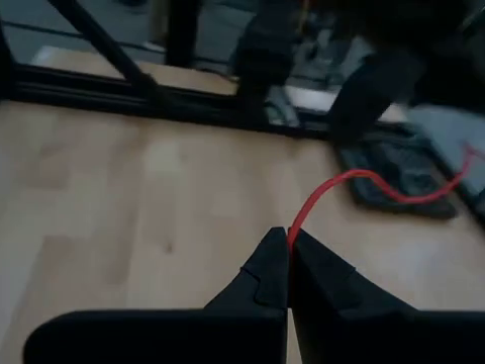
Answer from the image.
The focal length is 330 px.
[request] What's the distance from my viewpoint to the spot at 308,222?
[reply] Roughly 42.7 cm
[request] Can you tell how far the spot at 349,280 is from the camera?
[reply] Roughly 6.7 cm
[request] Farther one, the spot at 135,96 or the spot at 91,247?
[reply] The spot at 135,96
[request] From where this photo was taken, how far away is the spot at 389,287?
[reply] Roughly 38.1 cm
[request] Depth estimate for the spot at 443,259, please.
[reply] Roughly 43.4 cm
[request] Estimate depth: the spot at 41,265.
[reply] Roughly 31.1 cm
